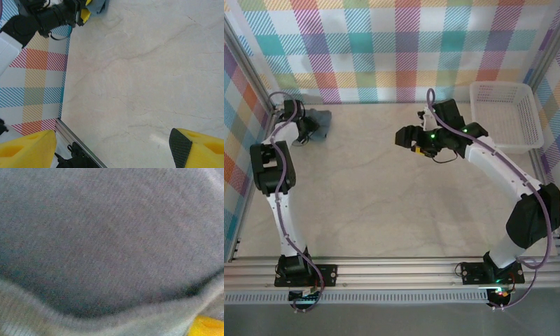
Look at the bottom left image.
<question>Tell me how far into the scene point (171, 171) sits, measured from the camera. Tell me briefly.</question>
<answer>Estimated at 7.2cm.</answer>
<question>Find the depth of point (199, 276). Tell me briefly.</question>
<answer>Maybe 7.5cm.</answer>
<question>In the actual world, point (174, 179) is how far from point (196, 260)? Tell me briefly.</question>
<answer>2.8cm or so.</answer>
